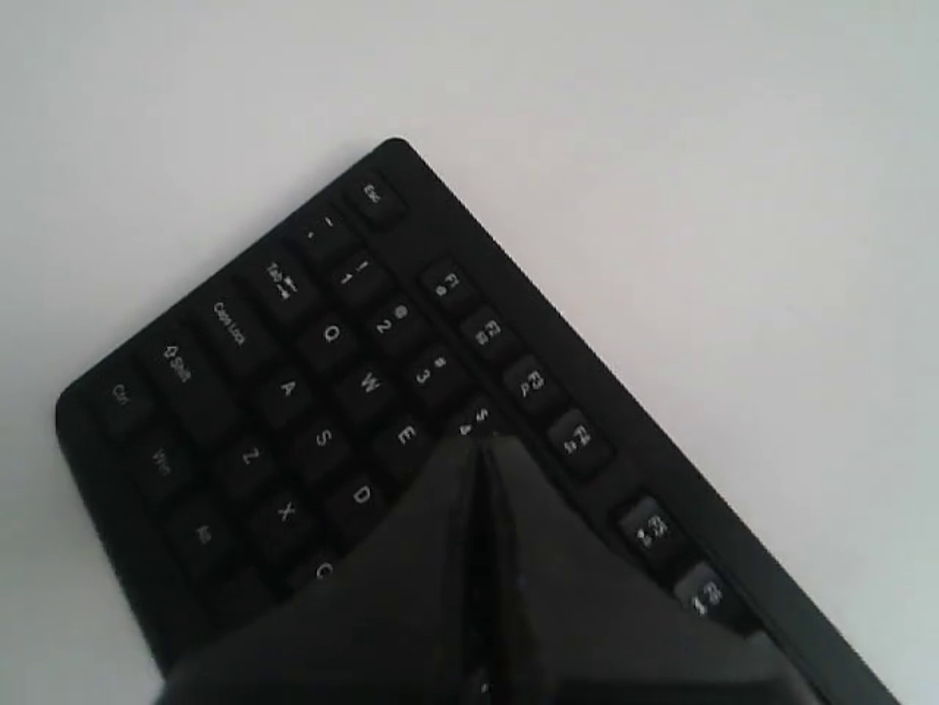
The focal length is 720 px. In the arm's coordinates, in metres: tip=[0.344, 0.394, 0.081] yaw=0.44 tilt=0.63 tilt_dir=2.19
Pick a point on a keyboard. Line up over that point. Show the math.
Keyboard: at (245, 439)
Spot straight below the gripper: (507, 521)
Offset right in the picture ≈ -0.074 m
Offset up in the picture ≈ 0.021 m
Picture right, in the arm's axes = (cos(yaw), sin(yaw)) = (cos(0.44), sin(0.44)) = (0.905, 0.426)
Picture up, in the arm's axes = (-sin(yaw), cos(yaw)) = (-0.426, 0.905)
Move = offset right * picture right + offset up * picture up = -0.074 * (0.905, 0.426) + 0.021 * (-0.426, 0.905) = (-0.076, -0.013) m
Target = tip + move = (0.344, 0.394) + (-0.076, -0.013) = (0.268, 0.381) m
Distance to move = sqrt((-0.076)^2 + (-0.013)^2) = 0.077 m
Already lined up (within 0.02 m)? 0.077 >= 0.02, so no
